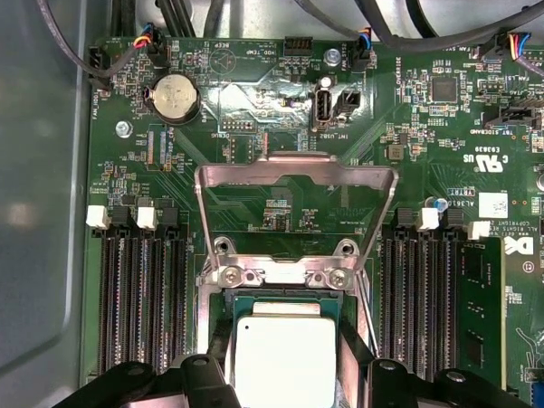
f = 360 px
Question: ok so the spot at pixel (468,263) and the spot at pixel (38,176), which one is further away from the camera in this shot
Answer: spot at pixel (468,263)

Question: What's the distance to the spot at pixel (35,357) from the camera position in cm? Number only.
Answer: 13.0

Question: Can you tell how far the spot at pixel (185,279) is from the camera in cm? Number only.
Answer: 15.8

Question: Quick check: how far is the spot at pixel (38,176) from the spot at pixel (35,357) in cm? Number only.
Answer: 6.8

